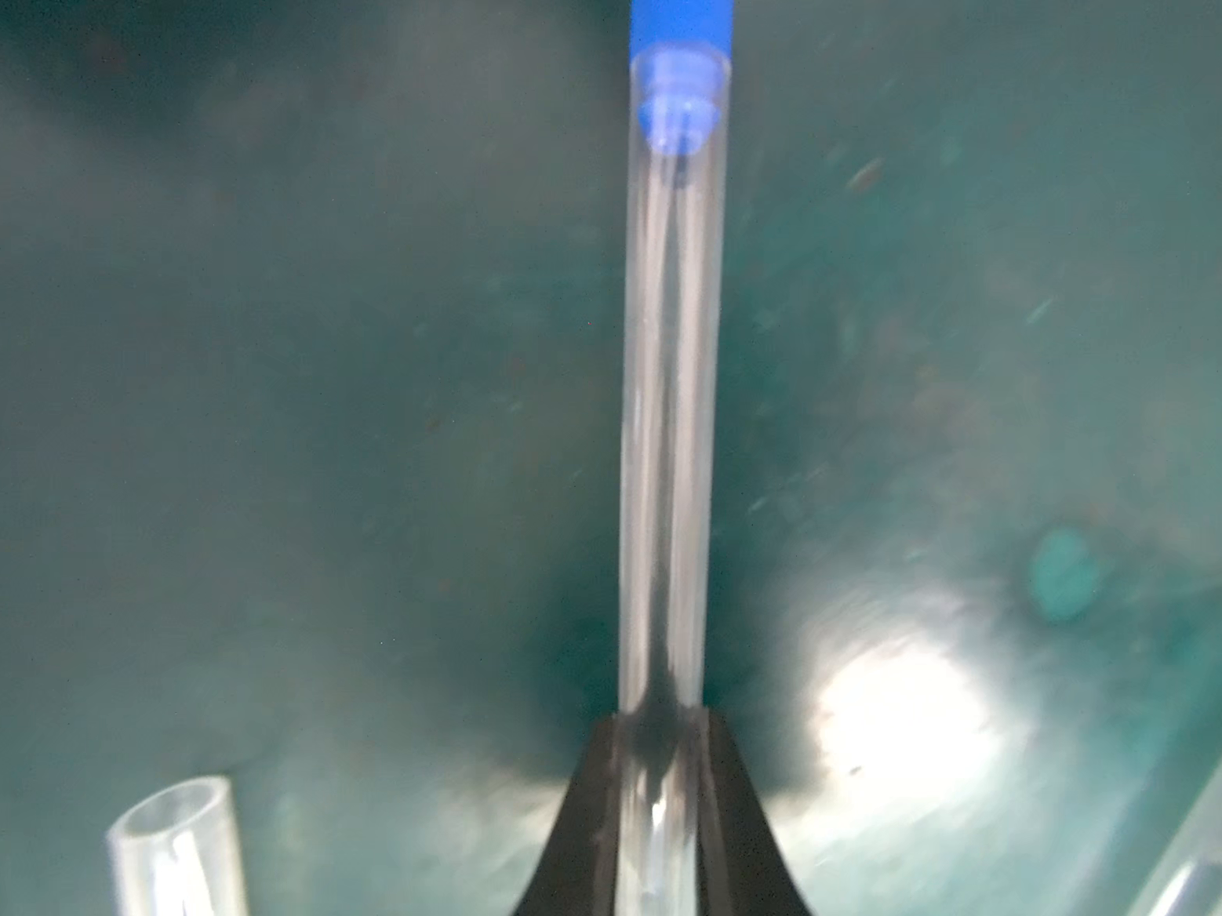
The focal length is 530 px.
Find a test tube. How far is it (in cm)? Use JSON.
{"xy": [174, 841], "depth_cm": 9.7}
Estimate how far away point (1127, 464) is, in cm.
8.6
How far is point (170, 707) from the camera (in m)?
0.097
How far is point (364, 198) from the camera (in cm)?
8.8
